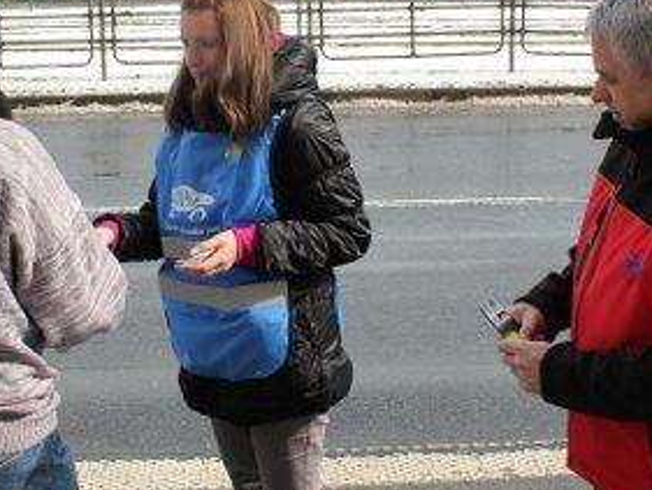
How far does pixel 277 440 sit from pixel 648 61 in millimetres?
1260

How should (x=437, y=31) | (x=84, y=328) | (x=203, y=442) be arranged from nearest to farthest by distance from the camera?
(x=84, y=328) < (x=203, y=442) < (x=437, y=31)

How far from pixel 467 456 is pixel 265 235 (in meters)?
1.96

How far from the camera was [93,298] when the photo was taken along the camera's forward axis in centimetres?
217

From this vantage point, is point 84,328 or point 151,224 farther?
point 151,224

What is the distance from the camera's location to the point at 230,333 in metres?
2.80

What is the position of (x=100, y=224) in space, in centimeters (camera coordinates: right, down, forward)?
(-59, -5, 315)

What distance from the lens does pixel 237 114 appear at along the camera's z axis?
8.98ft

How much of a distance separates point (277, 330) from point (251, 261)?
179mm

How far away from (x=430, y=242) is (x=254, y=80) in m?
5.17

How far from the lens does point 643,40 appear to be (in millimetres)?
2141

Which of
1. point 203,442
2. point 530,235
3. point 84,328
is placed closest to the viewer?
point 84,328

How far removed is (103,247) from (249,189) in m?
0.64

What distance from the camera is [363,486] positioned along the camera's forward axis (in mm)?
4154

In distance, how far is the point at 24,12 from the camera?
27.2m

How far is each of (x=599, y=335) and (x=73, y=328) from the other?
0.95m

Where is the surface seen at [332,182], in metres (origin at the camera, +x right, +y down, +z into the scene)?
(0.02, -0.15, 2.87)

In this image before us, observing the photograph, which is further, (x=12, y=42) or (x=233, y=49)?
(x=12, y=42)

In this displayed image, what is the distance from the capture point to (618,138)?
2.30 meters

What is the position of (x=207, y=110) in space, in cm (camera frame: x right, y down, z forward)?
(-27, -31, 280)

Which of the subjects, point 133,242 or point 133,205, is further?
point 133,205

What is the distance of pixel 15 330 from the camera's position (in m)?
2.10

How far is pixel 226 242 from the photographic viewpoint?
2678mm
